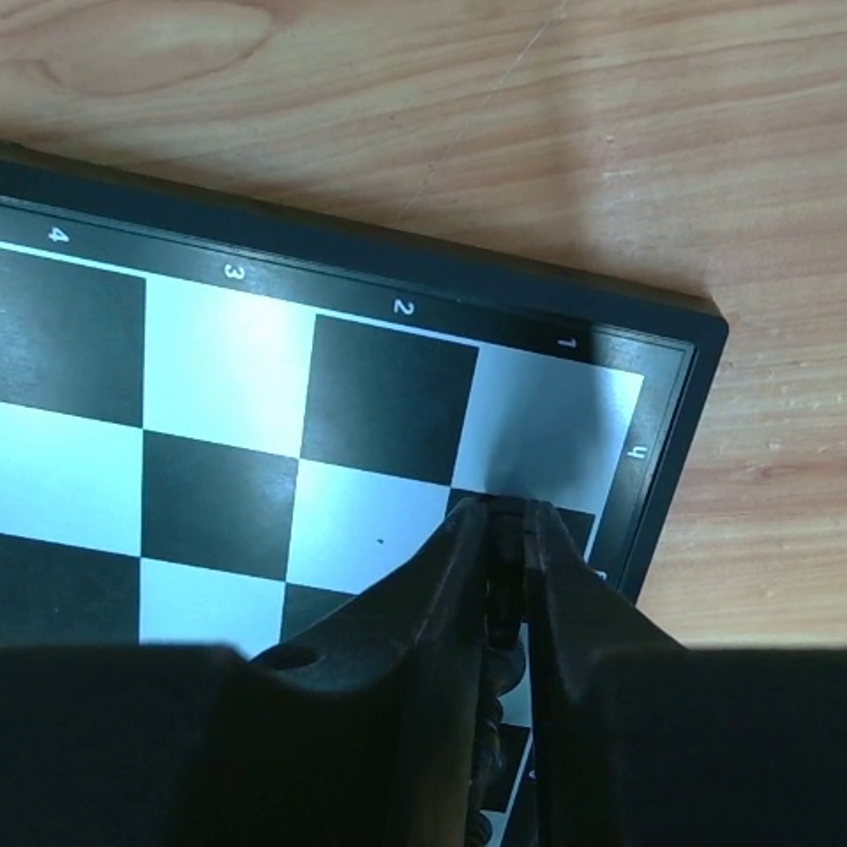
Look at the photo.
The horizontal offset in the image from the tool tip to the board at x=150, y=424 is 2.8 in to the left.
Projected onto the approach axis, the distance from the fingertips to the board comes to 0.6 in.
